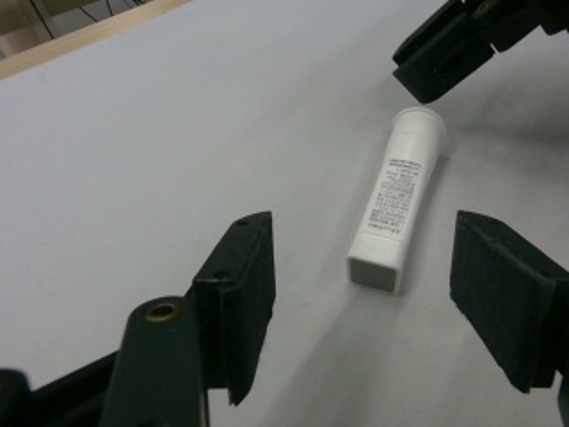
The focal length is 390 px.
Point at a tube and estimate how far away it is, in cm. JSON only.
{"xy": [399, 200], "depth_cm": 15.5}
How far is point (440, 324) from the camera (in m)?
0.14
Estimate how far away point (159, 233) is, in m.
0.17
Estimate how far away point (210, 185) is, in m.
0.19
